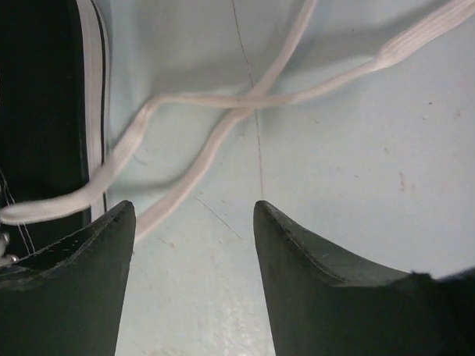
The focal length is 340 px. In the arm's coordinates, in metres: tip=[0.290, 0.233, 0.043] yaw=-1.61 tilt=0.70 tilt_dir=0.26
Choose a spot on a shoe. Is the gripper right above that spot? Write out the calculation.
Shoe: at (22, 31)
Going straight down, the gripper lands at: (209, 187)
Offset right in the picture ≈ -0.066 m
Offset up in the picture ≈ 0.075 m
Picture right, in the arm's axes = (cos(yaw), sin(yaw)) = (cos(-1.61), sin(-1.61)) = (-0.039, -0.999)
Picture up, in the arm's axes = (-sin(yaw), cos(yaw)) = (0.999, -0.039)
Move = offset right * picture right + offset up * picture up = -0.066 * (-0.039, -0.999) + 0.075 * (0.999, -0.039) = (0.077, 0.063) m
New position = tip + move = (0.290, 0.233) + (0.077, 0.063) = (0.367, 0.296) m
Distance to move = sqrt(0.077^2 + 0.063^2) = 0.099 m
Lined up (within 0.02 m)? 0.099 >= 0.02, so no
